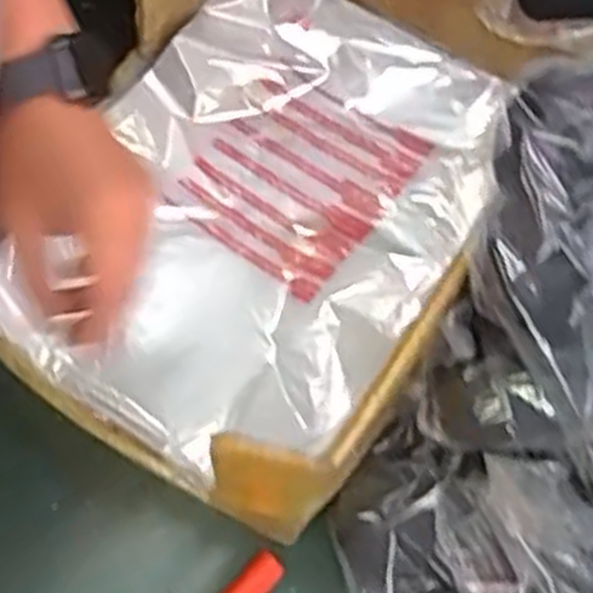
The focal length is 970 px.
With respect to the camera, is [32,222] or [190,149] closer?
[32,222]

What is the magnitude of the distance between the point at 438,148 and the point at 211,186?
0.183m

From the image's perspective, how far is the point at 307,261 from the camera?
2.492 feet

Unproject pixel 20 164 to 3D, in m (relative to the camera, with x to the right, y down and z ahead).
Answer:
(-0.146, -0.070, 0.503)

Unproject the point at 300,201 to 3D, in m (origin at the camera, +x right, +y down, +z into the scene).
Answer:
(0.003, -0.076, 0.784)

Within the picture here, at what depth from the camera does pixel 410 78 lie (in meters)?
0.803

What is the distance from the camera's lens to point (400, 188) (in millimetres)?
778

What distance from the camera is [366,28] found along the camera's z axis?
32.07 inches

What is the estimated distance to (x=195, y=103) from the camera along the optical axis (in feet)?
2.625

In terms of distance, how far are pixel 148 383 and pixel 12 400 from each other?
0.416 feet

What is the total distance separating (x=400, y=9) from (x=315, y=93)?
0.312ft

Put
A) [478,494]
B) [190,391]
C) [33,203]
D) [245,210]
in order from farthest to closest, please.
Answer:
[245,210] → [190,391] → [478,494] → [33,203]

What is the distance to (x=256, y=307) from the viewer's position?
29.14 inches

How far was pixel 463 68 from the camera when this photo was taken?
0.800 metres

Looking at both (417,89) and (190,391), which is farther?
(417,89)

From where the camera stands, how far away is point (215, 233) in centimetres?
77.1

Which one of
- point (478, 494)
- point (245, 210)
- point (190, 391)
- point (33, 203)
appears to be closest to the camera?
point (33, 203)

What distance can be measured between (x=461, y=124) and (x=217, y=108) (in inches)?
7.80

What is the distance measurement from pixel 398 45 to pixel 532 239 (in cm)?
32.6

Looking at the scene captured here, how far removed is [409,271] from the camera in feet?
2.420

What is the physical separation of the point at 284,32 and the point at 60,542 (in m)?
0.453

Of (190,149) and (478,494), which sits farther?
(190,149)

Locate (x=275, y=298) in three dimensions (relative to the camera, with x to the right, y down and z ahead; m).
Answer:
(-0.016, 0.002, 0.742)
